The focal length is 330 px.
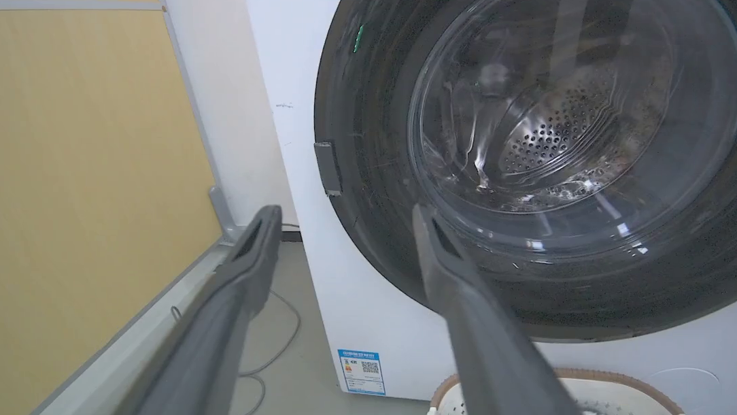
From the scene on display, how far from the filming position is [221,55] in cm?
90.3

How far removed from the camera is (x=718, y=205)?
0.328 m

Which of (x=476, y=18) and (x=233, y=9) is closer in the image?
(x=476, y=18)

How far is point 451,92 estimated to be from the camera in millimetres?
366

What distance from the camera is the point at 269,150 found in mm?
1025

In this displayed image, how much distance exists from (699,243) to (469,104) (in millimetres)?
273

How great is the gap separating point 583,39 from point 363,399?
2.161ft

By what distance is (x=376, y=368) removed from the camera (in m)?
0.569

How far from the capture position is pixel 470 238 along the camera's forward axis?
426 mm

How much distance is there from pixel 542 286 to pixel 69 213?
87.0cm

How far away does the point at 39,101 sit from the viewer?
58.0 centimetres

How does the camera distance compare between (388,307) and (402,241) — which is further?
(388,307)

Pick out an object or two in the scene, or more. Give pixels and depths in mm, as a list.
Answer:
- door [364,161]: 372 mm
- yellow wall panel [58,161]: 624 mm

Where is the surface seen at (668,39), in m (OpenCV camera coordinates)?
(0.286, -0.159, 0.307)

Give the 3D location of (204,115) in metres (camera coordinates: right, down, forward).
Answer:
(-0.511, -0.285, 1.002)

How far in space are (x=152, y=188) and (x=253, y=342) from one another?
485 mm

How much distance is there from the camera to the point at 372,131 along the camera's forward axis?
1.186ft

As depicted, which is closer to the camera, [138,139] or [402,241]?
[402,241]
